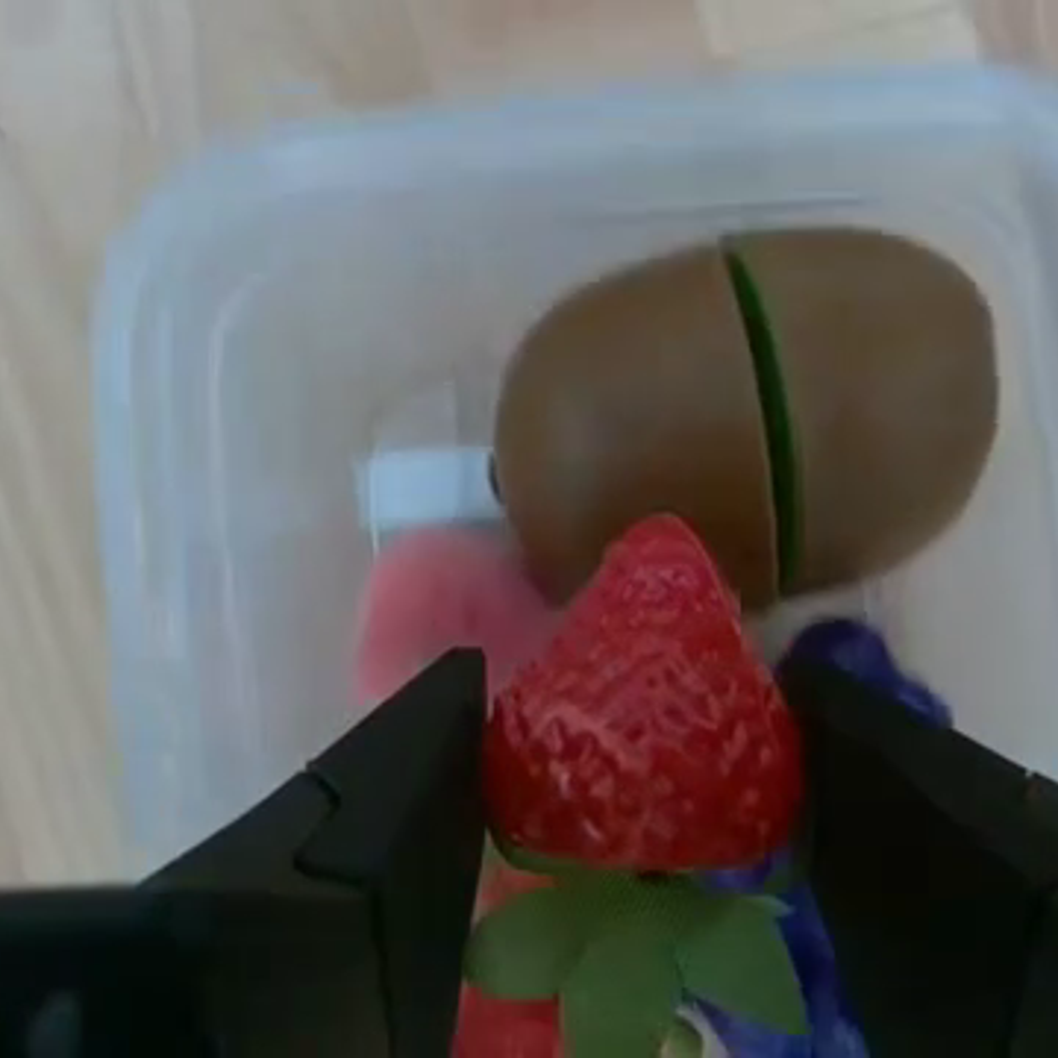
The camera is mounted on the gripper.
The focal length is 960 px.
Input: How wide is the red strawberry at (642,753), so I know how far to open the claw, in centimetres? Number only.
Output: 2.6
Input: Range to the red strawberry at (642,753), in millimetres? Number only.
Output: 84
